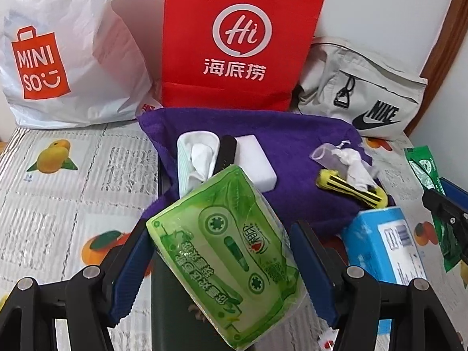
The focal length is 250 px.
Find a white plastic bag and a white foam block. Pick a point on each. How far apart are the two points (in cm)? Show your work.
White plastic bag: at (71, 62), depth ≈ 23.4 cm
White foam block: at (252, 159), depth ≈ 31.1 cm
Gap across the image ≈ 24.7 cm
Depth gap = 31.1 − 23.4 = 7.7 cm
Total distance = √(gap across the image² + depth gap²) = √(24.7² + 7.7²) = 25.9 cm
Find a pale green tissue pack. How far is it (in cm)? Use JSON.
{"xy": [221, 238], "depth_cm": 10.5}
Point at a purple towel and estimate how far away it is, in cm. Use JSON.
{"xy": [287, 137], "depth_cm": 40.7}
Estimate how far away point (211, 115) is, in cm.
37.0
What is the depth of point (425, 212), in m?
0.36
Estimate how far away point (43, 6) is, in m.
0.18
